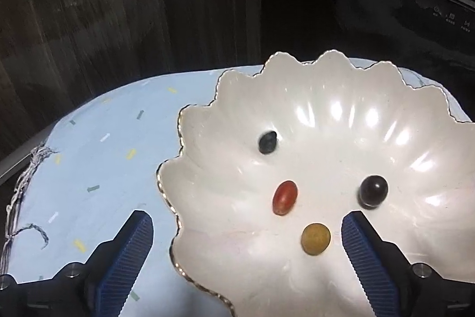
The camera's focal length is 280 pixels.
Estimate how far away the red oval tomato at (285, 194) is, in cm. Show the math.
Physical size ≈ 3.0 cm
Edges: (277, 214), (292, 181)
Size in pixels = √((292 − 277)² + (214 − 181)²) = 36 px
Depth = focal length × physical size ÷ size in pixels = 280 × 3.0 ÷ 36 = 23.3 cm
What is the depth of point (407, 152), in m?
0.250
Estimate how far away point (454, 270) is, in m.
0.147
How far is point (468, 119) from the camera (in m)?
0.285
